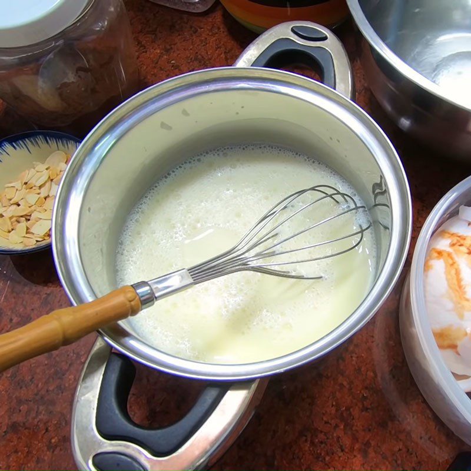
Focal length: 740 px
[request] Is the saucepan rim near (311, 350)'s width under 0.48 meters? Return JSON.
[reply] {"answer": true}
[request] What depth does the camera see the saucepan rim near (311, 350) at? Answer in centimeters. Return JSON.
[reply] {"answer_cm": 37.5}
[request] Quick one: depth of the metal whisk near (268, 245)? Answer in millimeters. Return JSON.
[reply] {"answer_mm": 476}
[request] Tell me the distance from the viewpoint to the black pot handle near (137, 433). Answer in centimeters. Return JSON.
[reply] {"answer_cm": 37.2}
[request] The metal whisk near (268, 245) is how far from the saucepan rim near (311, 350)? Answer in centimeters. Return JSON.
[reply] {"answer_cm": 11.5}
